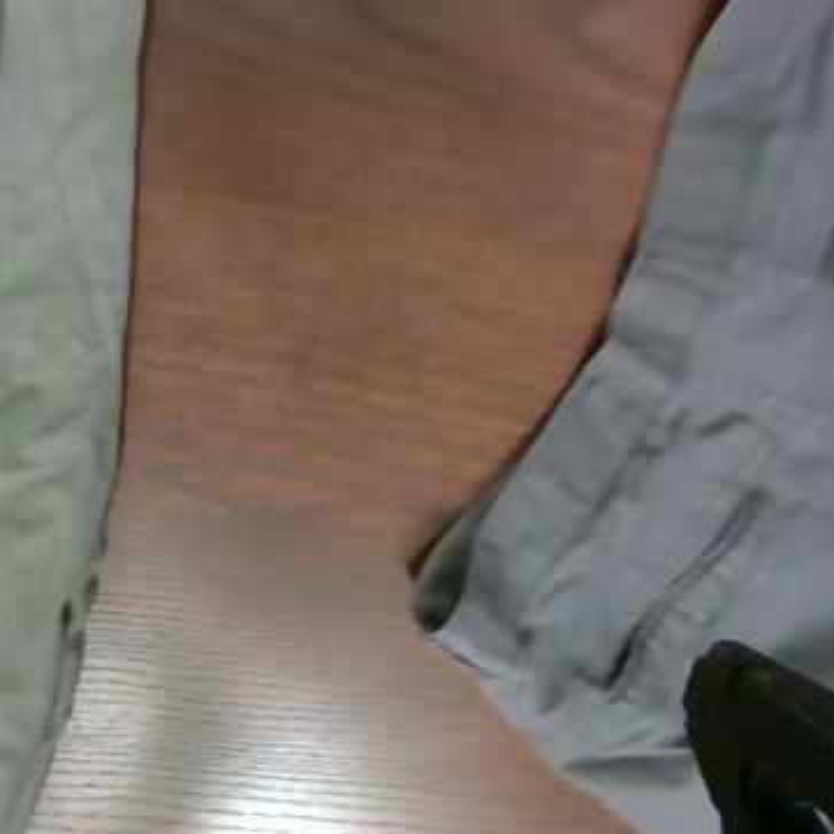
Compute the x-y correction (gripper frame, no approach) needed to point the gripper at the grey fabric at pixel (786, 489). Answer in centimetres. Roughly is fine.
Move the gripper 22 centimetres right and 13 centimetres down.
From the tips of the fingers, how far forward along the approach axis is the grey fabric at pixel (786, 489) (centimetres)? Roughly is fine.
Estimated 25 centimetres.
